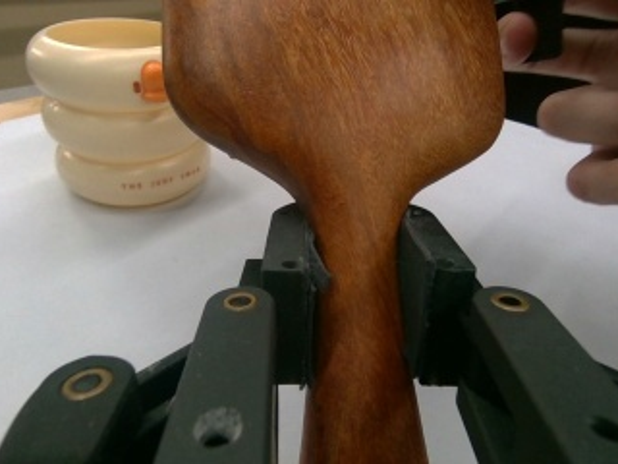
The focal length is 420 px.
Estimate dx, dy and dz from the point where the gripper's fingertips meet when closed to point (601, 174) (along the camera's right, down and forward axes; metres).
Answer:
(0.101, -0.024, 0.046)

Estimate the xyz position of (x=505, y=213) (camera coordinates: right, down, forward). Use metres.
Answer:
(0.146, -0.014, 0.313)

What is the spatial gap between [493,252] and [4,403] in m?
0.272

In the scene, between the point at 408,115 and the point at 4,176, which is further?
the point at 4,176

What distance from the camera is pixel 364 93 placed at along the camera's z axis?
81 millimetres

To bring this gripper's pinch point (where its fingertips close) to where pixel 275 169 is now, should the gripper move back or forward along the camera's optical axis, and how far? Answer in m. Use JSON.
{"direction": "back", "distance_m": 0.026}

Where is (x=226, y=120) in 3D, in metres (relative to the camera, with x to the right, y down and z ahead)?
(-0.016, -0.022, 0.083)

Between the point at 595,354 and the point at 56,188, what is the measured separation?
0.346 m

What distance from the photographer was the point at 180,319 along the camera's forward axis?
0.210m

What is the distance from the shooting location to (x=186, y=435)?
0.047 meters

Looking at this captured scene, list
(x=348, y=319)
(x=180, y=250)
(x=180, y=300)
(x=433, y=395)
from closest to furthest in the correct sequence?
(x=348, y=319), (x=433, y=395), (x=180, y=300), (x=180, y=250)

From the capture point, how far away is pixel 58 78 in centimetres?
22.9

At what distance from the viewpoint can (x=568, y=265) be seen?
26.9cm

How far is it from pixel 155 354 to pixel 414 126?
162mm

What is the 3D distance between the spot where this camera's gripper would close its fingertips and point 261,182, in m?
0.219

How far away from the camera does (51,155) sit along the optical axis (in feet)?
1.070

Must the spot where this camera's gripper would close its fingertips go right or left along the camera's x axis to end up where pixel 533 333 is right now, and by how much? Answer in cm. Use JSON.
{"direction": "right", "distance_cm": 2.5}

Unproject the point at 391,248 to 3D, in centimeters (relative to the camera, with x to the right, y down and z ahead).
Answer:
(1.6, 0.3, 8.4)

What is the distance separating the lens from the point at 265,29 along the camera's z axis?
0.262ft

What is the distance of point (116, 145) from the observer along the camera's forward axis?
0.246 m

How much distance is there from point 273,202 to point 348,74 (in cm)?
22.4

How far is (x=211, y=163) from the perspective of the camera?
34.0cm

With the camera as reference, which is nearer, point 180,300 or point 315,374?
point 315,374

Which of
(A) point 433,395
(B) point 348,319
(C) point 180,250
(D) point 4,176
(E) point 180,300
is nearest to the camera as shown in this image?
(B) point 348,319

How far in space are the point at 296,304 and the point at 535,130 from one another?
1.517 feet

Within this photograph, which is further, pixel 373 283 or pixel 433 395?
pixel 433 395

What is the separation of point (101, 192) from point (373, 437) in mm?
244
